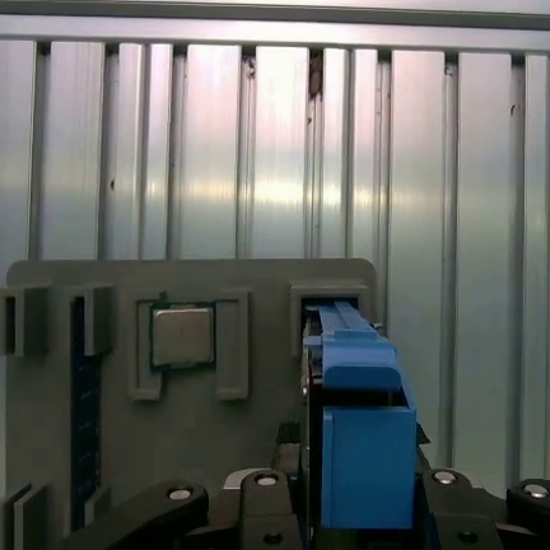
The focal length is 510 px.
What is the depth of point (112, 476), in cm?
27.9
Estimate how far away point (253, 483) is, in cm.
11.0
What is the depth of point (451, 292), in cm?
29.6
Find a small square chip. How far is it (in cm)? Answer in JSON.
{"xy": [183, 338], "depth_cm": 27.3}
